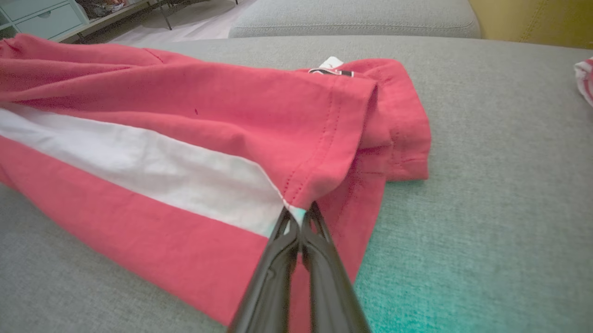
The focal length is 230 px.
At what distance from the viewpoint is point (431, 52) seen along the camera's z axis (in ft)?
0.880

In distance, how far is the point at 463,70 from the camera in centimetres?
23.1

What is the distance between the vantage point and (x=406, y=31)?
453 mm

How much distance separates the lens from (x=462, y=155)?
0.152m

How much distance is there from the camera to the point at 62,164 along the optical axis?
0.462ft

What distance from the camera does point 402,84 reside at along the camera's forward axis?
170 millimetres

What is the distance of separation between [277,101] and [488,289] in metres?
0.140

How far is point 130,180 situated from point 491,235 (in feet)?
0.659

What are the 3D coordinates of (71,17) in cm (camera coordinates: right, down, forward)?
(-166.0, -110.6, 160.3)

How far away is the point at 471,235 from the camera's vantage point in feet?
0.388

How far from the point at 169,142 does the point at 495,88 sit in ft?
0.886

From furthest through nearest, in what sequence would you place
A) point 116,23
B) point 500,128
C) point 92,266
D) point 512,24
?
1. point 116,23
2. point 512,24
3. point 500,128
4. point 92,266

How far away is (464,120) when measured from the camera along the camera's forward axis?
17.5 centimetres

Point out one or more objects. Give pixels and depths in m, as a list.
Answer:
- garment (185, 129): 0.134 m

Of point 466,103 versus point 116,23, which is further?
point 116,23

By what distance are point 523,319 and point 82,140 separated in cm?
25.7

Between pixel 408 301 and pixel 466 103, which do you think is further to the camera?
pixel 466 103

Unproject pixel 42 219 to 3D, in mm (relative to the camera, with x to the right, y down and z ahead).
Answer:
(-180, 37, 156)
